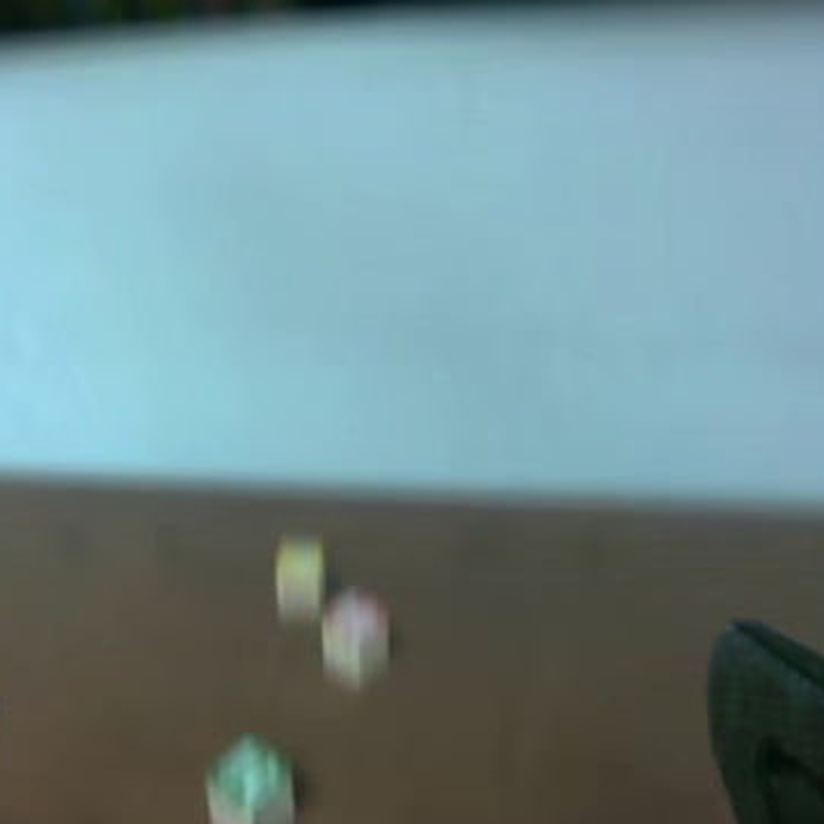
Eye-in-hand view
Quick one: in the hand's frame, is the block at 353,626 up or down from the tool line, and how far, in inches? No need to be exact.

down: 9

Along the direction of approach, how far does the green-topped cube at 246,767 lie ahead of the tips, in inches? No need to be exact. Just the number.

7

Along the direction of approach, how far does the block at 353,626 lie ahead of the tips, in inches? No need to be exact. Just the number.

11

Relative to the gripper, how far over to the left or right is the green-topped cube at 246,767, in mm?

left: 44

